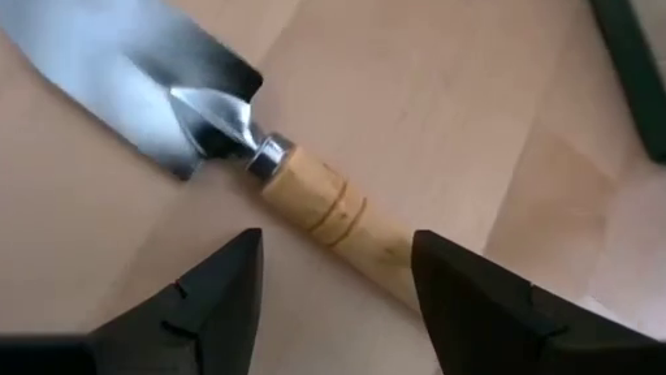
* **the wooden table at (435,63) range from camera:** 143 millimeters
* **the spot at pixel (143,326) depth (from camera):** 59 millimeters
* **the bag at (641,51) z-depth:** 171 millimeters
